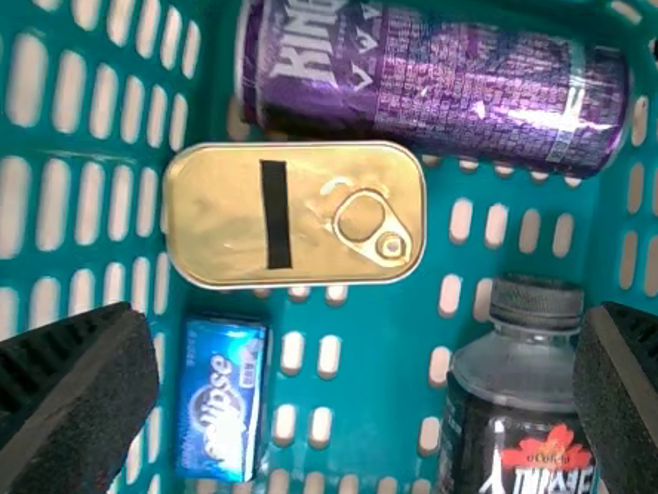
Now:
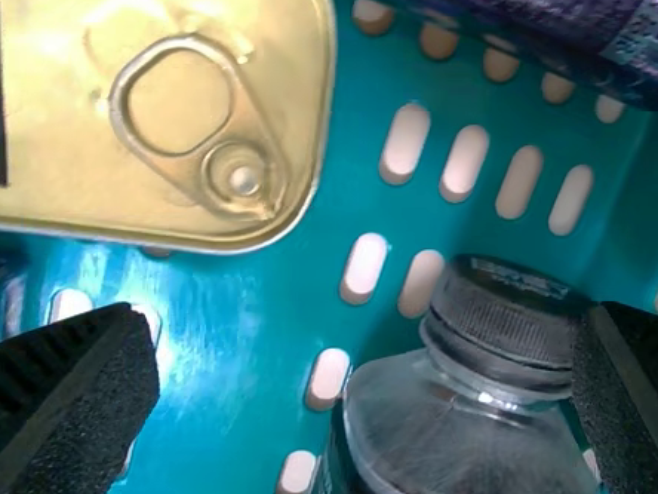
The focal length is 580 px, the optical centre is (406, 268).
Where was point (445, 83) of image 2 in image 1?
[476, 184]
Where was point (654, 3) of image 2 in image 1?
[562, 135]
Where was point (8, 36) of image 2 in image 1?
[293, 205]
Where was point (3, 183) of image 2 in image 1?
[290, 266]
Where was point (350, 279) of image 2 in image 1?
[442, 303]
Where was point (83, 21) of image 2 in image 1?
[320, 191]
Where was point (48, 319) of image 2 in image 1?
[282, 350]
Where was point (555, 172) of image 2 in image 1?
[549, 221]
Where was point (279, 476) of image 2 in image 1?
[418, 436]
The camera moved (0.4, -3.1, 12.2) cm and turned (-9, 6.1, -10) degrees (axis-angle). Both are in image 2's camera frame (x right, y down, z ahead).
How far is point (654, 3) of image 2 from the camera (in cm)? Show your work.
Match in image 1: (562, 135)
Lens distortion: small
With the camera's turn undone = (562, 135) rotated by (9, -6.1, 10) degrees = (532, 65)
Parallax in x = 532 - 654 = -122 px
Pixels from centre = 532 - 406 = 126 px
Depth = (focal length * move right - pixels from centre * move ahead) / parallax = (580 * 0.4 - 126 * 12.2) / (-122) = (232 - 1537.2) / (-122) = -1305.2 / (-122) = 10.7 cm
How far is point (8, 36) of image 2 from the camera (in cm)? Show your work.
Match in image 1: (293, 205)
Lens distortion: small
With the camera's turn undone = (293, 205) rotated by (9, -6.1, 10) degrees = (244, 82)
Parallax in x = 244 - 8 = 236 px
Pixels from centre = 244 - 406 = -162 px
Depth = (focal length * move right - pixels from centre * move ahead) / parallax = (580 * 0.4 - (-162) * 12.2) / 236 = (232 - (-1976.4)) / 236 = 2208.4 / 236 = 9.4 cm
